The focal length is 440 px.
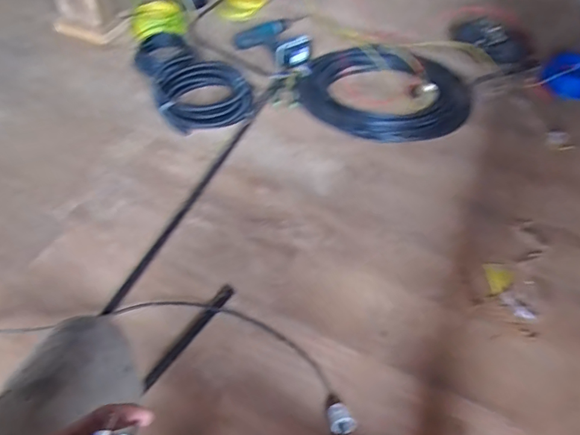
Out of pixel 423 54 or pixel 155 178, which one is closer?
pixel 155 178

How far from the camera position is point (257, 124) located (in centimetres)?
120.4

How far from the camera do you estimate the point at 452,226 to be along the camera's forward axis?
3.474ft

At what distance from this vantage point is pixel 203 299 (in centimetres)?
89.2

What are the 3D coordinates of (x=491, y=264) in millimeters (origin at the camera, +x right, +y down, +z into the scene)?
(435, 101, 981)

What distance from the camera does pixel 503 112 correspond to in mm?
1276

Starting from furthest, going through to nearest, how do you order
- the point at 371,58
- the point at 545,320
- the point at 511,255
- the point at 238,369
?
the point at 371,58, the point at 511,255, the point at 545,320, the point at 238,369

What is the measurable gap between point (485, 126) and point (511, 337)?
61.7 centimetres

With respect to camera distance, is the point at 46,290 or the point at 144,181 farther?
the point at 144,181

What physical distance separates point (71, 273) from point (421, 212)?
0.805 m

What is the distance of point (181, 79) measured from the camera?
1.292m

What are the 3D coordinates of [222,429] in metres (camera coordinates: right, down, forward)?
(-0.115, 0.359, 0.742)

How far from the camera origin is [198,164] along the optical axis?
1.105m

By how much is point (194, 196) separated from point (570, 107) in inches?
45.16

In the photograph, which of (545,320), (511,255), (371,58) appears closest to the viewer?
(545,320)

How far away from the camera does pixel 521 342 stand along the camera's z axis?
2.877 ft

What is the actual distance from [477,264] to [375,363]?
333 mm

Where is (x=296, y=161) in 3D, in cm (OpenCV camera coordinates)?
(1.4, -14.5, 114.2)

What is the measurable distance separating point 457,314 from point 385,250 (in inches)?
7.78

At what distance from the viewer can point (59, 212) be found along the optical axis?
1003 mm

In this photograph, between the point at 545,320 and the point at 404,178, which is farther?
the point at 404,178

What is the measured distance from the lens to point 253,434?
2.440 feet

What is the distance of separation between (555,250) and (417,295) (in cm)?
34.3
